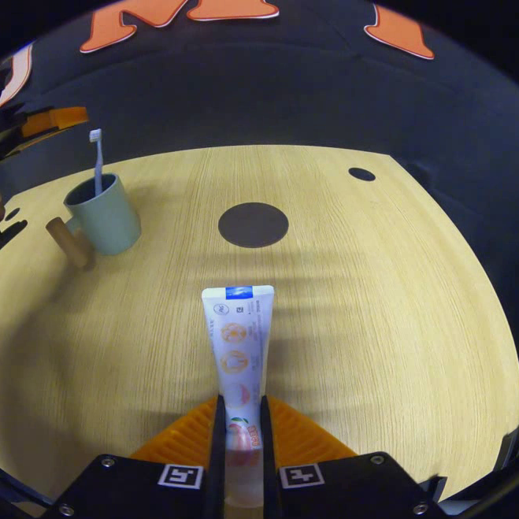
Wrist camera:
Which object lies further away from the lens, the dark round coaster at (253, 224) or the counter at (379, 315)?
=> dark round coaster
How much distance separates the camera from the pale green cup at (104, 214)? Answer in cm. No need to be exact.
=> 26
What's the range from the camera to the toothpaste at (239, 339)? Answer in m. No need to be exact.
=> 0.11
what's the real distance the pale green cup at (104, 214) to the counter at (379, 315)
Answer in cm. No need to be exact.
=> 35
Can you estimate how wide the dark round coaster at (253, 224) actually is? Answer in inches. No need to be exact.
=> 4
